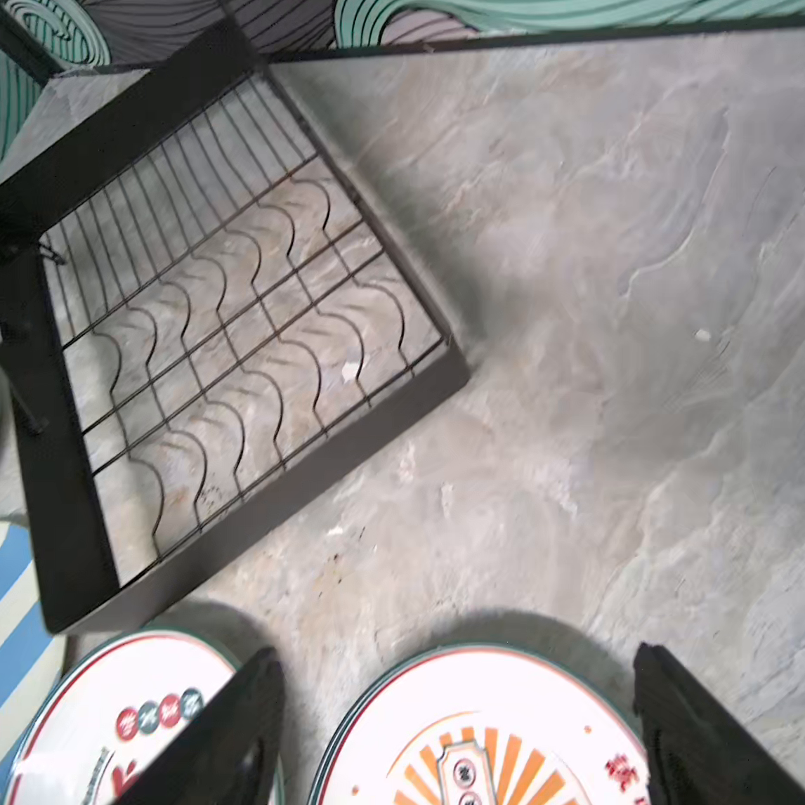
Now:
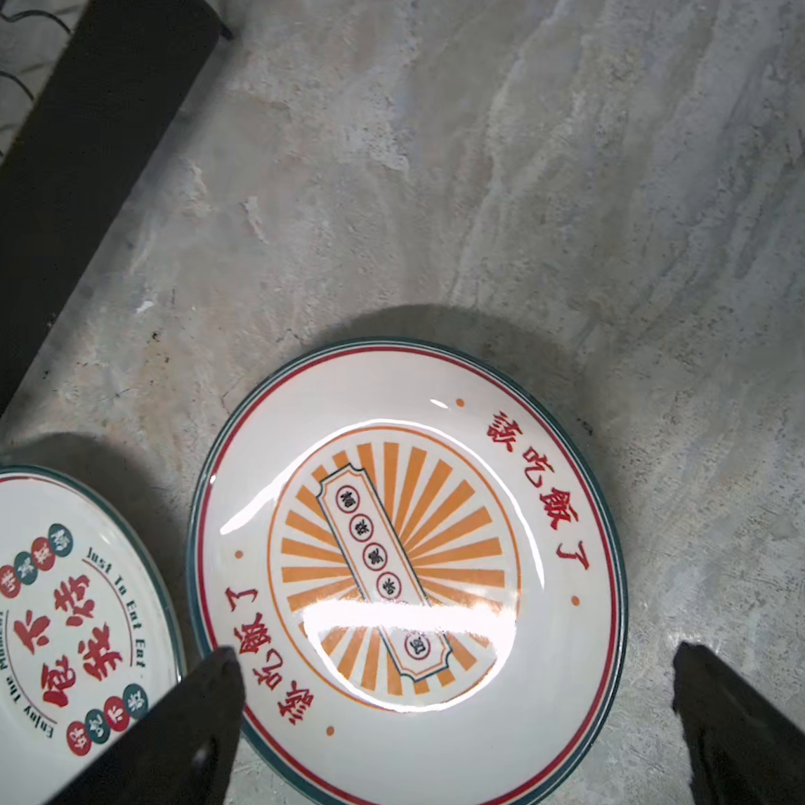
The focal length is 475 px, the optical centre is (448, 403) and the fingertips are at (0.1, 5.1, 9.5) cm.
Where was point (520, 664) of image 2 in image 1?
out of view
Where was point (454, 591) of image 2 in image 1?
out of view
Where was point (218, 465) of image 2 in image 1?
[363, 710]
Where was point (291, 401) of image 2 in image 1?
[442, 669]
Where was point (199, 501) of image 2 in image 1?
[338, 739]
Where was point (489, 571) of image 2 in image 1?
out of view
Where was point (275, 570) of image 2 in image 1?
out of view
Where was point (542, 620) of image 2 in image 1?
out of view
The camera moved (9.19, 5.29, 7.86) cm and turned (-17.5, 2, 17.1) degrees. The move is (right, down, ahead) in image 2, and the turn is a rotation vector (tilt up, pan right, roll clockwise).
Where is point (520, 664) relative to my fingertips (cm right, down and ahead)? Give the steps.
Match in image 1: out of view, so can't triangulate
Depth by eye ≈ 20.6 cm
Right of the camera ≈ 3.1 cm
Down from the camera ≈ 10.6 cm
Offset = (right, down, depth) - fingertips = (3.1, 10.6, 20.6) - (0.1, 5.1, 9.5) = (3.0, 5.5, 11.1) cm
Would the fingertips close on that exact spot? no
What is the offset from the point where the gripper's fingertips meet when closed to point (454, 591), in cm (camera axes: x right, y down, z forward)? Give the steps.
Match in image 1: out of view, so can't triangulate
Depth by eye ≈ 21.8 cm
Right of the camera ≈ 0.3 cm
Down from the camera ≈ 8.0 cm
Offset = (right, down, depth) - fingertips = (0.3, 8.0, 21.8) - (0.1, 5.1, 9.5) = (0.2, 2.9, 12.3) cm
Would the fingertips close on that exact spot? no
